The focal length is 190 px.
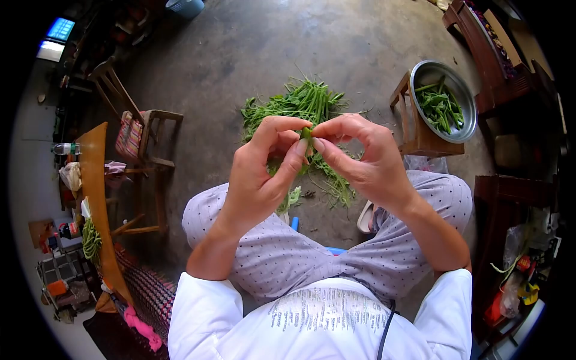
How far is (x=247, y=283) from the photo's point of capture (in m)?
0.365

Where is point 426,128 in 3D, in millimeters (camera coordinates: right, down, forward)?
(400, -152, 419)

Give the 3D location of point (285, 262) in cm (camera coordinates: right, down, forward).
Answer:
(-1.3, 19.8, 41.5)

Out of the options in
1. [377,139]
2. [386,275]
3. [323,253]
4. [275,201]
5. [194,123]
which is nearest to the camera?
[377,139]

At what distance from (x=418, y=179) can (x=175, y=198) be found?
4.127ft

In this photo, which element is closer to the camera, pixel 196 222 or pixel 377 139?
pixel 377 139

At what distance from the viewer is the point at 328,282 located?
0.376 metres

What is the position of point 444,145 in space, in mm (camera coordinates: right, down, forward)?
(476, -107, 414)

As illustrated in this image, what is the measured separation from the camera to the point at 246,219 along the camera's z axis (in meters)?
0.186

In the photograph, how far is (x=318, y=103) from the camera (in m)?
0.710

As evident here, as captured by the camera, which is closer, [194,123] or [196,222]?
[196,222]

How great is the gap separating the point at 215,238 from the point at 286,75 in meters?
0.823

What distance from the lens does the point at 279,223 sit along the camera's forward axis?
48.2 centimetres

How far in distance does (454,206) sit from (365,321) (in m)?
0.242

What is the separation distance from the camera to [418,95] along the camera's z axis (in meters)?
0.410

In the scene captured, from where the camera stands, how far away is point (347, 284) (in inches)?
14.64

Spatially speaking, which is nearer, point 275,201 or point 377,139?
point 377,139

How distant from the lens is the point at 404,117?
0.555m

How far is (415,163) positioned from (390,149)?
650 mm

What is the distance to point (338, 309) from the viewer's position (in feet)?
0.782

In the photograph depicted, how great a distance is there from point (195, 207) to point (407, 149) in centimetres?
66.5

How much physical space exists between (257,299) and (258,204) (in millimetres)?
393

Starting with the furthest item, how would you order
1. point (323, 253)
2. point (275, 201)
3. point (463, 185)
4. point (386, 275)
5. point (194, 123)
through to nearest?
point (194, 123) → point (323, 253) → point (386, 275) → point (463, 185) → point (275, 201)
